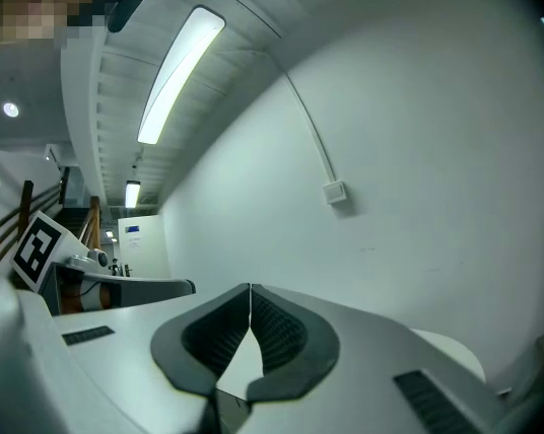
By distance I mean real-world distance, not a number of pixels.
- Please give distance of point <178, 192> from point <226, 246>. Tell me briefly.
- Close to 136.7 cm.
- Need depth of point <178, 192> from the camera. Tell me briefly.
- It's roughly 195.6 cm from the lens.
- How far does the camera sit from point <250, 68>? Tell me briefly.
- Somewhere near 98.0 cm.
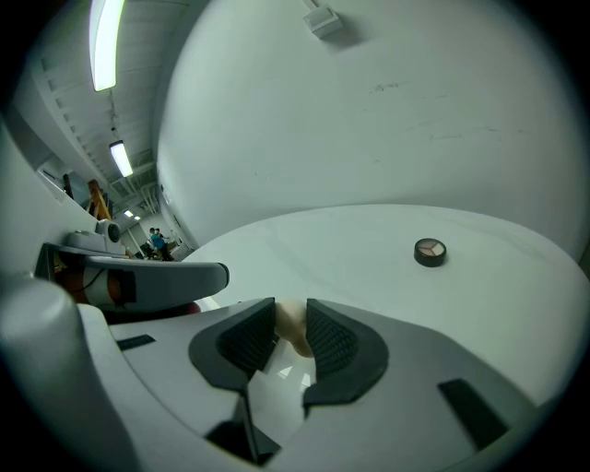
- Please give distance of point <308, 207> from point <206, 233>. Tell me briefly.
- Close to 159.5 cm.
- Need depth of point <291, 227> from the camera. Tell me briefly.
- It's roughly 46.8 cm from the lens.
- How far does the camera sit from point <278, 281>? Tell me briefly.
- Somewhere near 25.5 cm.
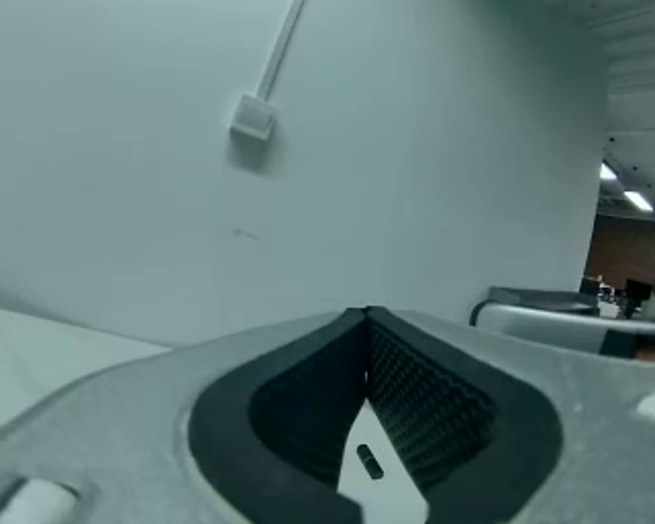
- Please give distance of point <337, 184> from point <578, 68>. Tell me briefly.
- Close to 160.9 cm.
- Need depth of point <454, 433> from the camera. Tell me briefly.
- It's roughly 7.2 cm from the lens.
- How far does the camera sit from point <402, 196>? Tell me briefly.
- Somewhere near 89.6 cm.
